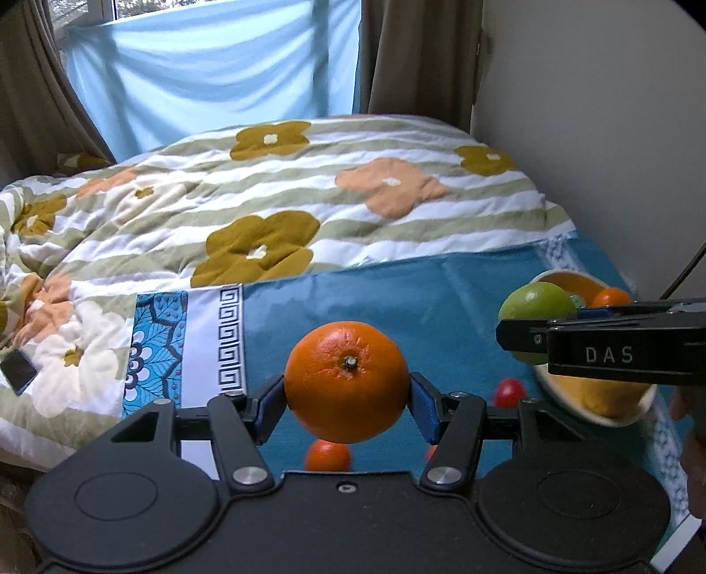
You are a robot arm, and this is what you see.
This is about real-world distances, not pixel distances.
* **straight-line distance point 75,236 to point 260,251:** 595 mm
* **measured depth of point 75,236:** 681 mm
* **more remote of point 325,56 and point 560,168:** Point 325,56
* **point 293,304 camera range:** 335 mm
